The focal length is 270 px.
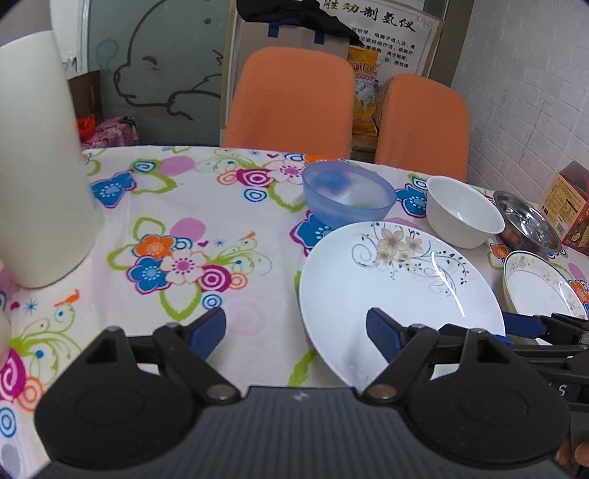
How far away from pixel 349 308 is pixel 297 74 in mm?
733

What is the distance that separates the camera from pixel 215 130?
1292mm

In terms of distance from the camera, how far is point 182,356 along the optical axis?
0.242ft

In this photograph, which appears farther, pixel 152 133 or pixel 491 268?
pixel 152 133

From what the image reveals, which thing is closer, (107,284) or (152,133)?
(107,284)

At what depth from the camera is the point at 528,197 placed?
0.693 meters

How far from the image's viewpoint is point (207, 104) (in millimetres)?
1193

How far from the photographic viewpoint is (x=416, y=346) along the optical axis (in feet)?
0.275

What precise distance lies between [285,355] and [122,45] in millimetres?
1576

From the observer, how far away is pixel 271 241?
26.1 centimetres

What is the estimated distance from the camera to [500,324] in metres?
0.185

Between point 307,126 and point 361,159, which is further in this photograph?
point 361,159

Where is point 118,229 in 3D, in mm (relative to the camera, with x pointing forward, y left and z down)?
(236, 191, -16)

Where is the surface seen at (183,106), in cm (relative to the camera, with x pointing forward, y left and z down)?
(117.9, 62.0, -71.2)

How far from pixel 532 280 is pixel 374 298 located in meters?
0.251

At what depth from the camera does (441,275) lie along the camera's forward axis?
24.8 cm

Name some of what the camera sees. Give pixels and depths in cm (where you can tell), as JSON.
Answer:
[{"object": "tablecloth", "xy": [166, 258], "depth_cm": 22.3}, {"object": "cream thermos jug", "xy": [37, 155]}]

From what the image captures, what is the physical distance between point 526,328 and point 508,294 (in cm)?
5.5
